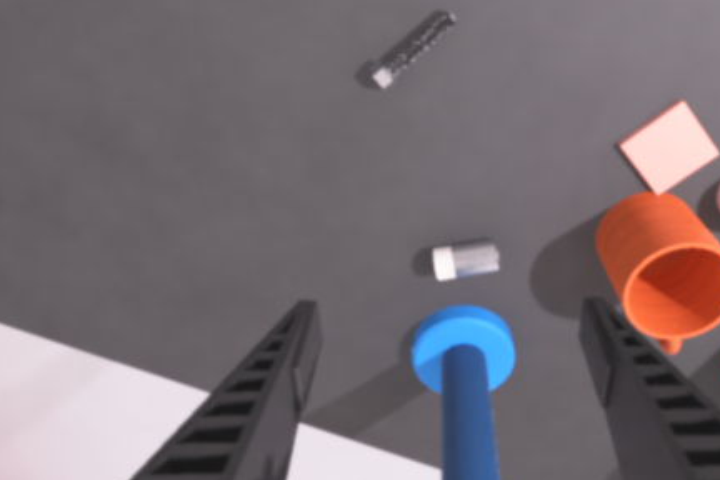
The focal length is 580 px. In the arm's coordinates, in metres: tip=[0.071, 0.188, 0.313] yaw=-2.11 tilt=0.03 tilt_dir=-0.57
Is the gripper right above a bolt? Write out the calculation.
Bolt: pixel (410, 52)
Where the gripper would land: (441, 46)
Offset right in the picture ~ -0.021 m
Offset up in the picture ~ -0.001 m
Picture right, in the arm's axes = (cos(yaw), sin(yaw)) = (cos(-2.11), sin(-2.11)) = (-0.513, -0.858)
Picture up, in the arm's axes = (-sin(yaw), cos(yaw)) = (0.858, -0.513)
Move = offset right * picture right + offset up * picture up = -0.021 * (-0.513, -0.858) + (-0.001) * (0.858, -0.513) = (0.010, 0.019) m
Goal = tip + move = (0.071, 0.188) + (0.010, 0.019) = (0.081, 0.207) m
Length of the move = sqrt(0.010**2 + 0.019**2) = 0.021 m
Lined up (within 0.02 m)? 0.021 >= 0.02, so no
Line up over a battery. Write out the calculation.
Battery: pixel (465, 259)
Where the gripper would land: (441, 46)
Offset right in the picture ~ 0.018 m
Offset up in the picture ~ -0.163 m
Picture right, in the arm's axes = (cos(yaw), sin(yaw)) = (cos(-2.11), sin(-2.11)) = (-0.513, -0.858)
Picture up, in the arm's axes = (-sin(yaw), cos(yaw)) = (0.858, -0.513)
Move = offset right * picture right + offset up * picture up = 0.018 * (-0.513, -0.858) + (-0.163) * (0.858, -0.513) = (-0.149, 0.068) m
Goal = tip + move = (0.071, 0.188) + (-0.149, 0.068) = (-0.078, 0.256) m
Length of the move = sqrt((-0.149)**2 + 0.068**2) = 0.164 m
Lined up already (within 0.02 m)? 0.164 >= 0.02, so no
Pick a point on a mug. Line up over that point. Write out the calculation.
Mug: pixel (674, 277)
Where the gripper would land: (441, 46)
Offset right in the picture ~ 0.190 m
Offset up in the picture ~ -0.187 m
Picture right, in the arm's axes = (cos(yaw), sin(yaw)) = (cos(-2.11), sin(-2.11)) = (-0.513, -0.858)
Picture up, in the arm's axes = (-sin(yaw), cos(yaw)) = (0.858, -0.513)
Move = offset right * picture right + offset up * picture up = 0.190 * (-0.513, -0.858) + (-0.187) * (0.858, -0.513) = (-0.258, -0.067) m
Goal = tip + move = (0.071, 0.188) + (-0.258, -0.067) = (-0.187, 0.121) m
Length of the move = sqrt((-0.258)**2 + (-0.067)**2) = 0.267 m
Lined up already (within 0.02 m)? 0.267 >= 0.02, so no
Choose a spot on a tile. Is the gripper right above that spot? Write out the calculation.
Tile: pixel (669, 147)
Where the gripper would land: (441, 46)
Offset right in the picture ~ 0.172 m
Offset up in the picture ~ -0.075 m
Picture right, in the arm's axes = (cos(yaw), sin(yaw)) = (cos(-2.11), sin(-2.11)) = (-0.513, -0.858)
Picture up, in the arm's axes = (-sin(yaw), cos(yaw)) = (0.858, -0.513)
Move = offset right * picture right + offset up * picture up = 0.172 * (-0.513, -0.858) + (-0.075) * (0.858, -0.513) = (-0.153, -0.109) m
Goal = tip + move = (0.071, 0.188) + (-0.153, -0.109) = (-0.082, 0.079) m
Length of the move = sqrt((-0.153)**2 + (-0.109)**2) = 0.188 m
Lined up (within 0.02 m)? 0.188 >= 0.02, so no
